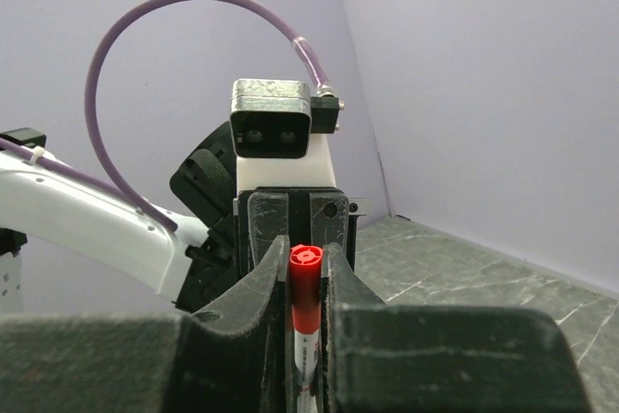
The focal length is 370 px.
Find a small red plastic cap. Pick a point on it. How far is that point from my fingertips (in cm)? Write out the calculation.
Where the fingertips would meet: pixel (312, 251), depth ≈ 14.9 cm
Small red plastic cap: pixel (305, 255), depth ≈ 12.4 cm
Forward = object depth − fingertip depth = 12.4 − 14.9 = -2.5 cm
Right of the fingertips ≈ -0.1 cm
Down from the fingertips ≈ -0.2 cm
Straight-line distance = √(forward² + right² + down²) = √((-2.5)² + (-0.1)² + (-0.2)²) = 2.5 cm
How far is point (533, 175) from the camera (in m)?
0.59
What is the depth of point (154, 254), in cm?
29.4
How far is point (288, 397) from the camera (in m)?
0.11
